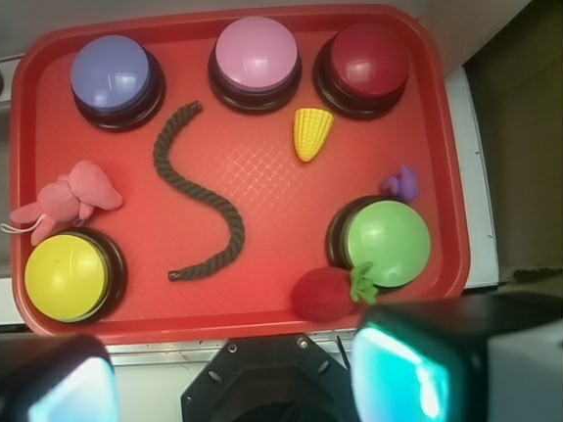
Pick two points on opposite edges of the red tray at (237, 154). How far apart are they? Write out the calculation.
Real size ≈ 40.4 cm
Opposite edges: (11, 189), (455, 158)
Size in the image = √((455 - 11)² + (189 - 158)²) = 445 px
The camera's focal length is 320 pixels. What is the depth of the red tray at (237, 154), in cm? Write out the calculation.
Distance = focal length · real size / size in the image = 320 · 40.4 / 445 = 29.1 cm
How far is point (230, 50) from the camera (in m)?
0.27
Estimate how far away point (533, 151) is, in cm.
25.7
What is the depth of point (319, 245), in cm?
29.2
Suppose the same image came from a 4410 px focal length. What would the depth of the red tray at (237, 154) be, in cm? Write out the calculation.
Distance = focal length · real size / size in the image = 4410 · 40.4 / 445 = 400.4 cm
